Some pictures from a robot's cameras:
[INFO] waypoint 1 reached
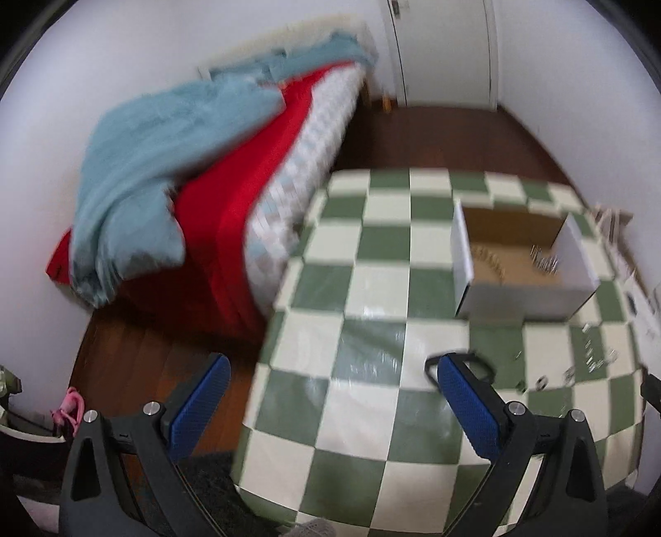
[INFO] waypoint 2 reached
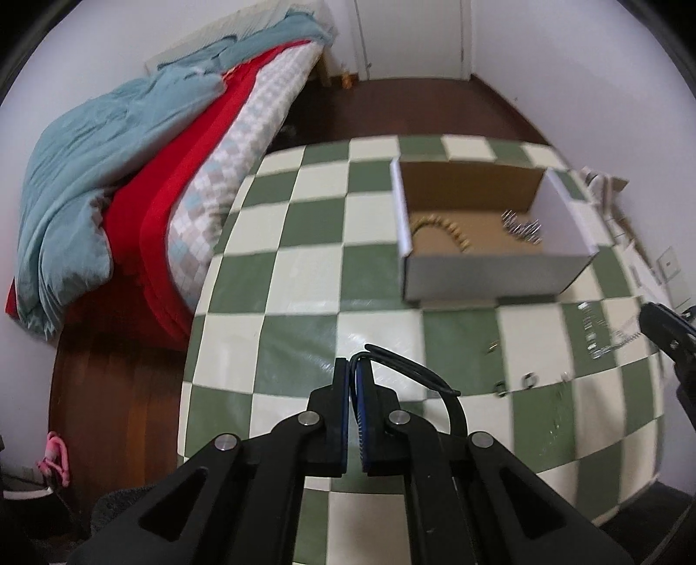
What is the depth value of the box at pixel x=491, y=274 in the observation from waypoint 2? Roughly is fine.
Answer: 197 mm
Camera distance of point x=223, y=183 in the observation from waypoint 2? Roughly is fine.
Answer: 394 mm
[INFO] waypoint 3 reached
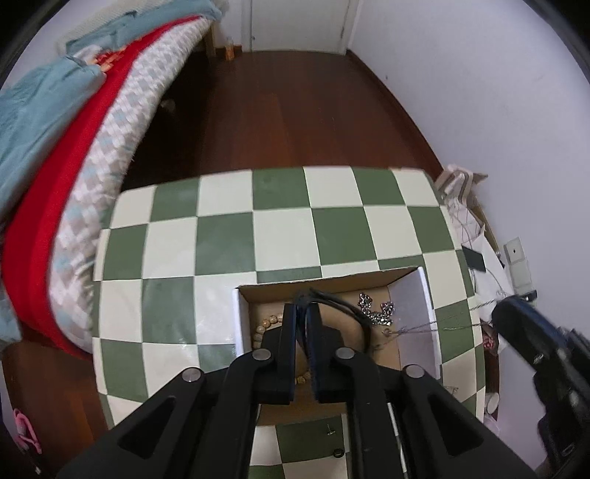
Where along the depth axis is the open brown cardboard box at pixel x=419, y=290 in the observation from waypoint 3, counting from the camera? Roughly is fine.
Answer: 198 mm
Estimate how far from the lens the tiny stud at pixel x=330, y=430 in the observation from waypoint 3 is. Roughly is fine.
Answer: 193 mm
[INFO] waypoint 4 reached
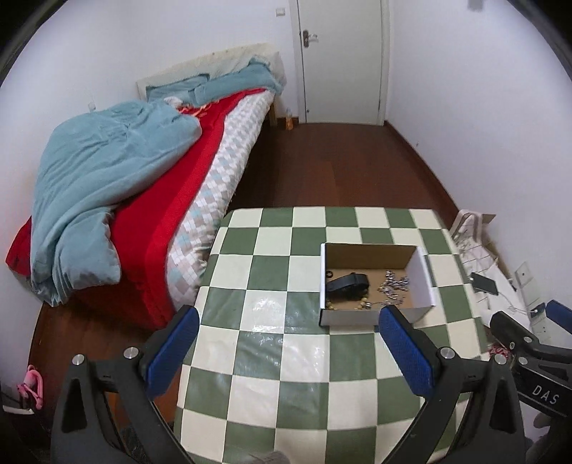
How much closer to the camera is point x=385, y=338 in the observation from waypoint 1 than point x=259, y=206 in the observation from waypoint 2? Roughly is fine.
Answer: 61 mm
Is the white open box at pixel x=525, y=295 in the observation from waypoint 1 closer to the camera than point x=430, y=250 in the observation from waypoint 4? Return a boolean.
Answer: true
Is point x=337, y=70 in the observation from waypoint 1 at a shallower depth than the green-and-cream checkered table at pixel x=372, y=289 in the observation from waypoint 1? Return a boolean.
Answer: false
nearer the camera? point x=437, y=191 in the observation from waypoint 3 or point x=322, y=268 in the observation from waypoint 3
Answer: point x=322, y=268 in the observation from waypoint 3
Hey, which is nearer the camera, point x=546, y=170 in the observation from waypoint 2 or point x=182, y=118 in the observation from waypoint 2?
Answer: point x=546, y=170 in the observation from waypoint 2
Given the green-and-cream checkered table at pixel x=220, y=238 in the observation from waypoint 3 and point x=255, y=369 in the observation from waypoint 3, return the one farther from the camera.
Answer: the green-and-cream checkered table at pixel x=220, y=238 in the observation from waypoint 3
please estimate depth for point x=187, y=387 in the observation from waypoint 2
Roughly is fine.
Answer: 227 mm
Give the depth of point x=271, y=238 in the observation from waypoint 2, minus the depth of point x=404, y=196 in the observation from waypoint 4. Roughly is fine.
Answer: -906 mm
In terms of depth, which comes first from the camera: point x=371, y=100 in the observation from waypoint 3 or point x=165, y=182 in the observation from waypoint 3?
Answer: point x=165, y=182 in the observation from waypoint 3
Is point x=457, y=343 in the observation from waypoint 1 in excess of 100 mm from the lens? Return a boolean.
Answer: true
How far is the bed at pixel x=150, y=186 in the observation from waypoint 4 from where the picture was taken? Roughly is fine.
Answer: 563 mm
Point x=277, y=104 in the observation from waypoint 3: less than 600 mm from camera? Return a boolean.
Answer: false
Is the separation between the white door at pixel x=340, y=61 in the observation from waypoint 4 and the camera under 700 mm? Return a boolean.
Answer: false
